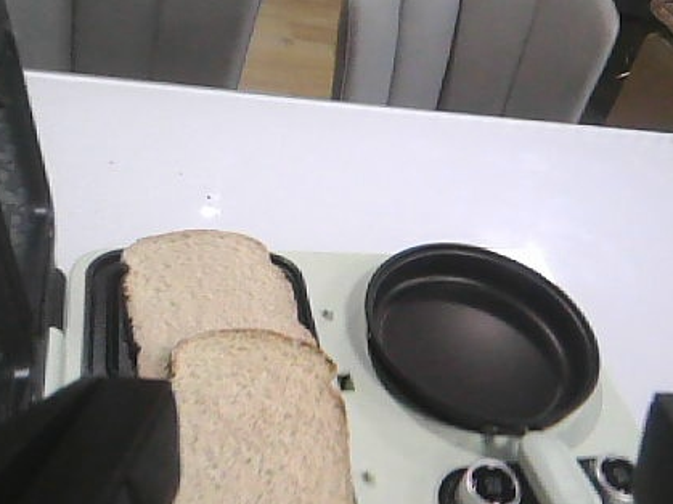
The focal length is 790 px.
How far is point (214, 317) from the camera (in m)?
0.477
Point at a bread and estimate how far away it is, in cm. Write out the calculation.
Location: (193, 281)
Edges: (129, 314), (284, 275)
Span in the image = sqrt((284 - 129)**2 + (314 - 275)**2) = 160 px
True span ~ 9.9 cm
Depth = focal length * true span / span in the image = 790 * 9.9 / 160 = 48.9 cm
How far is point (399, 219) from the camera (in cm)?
73.5
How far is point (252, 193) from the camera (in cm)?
70.4
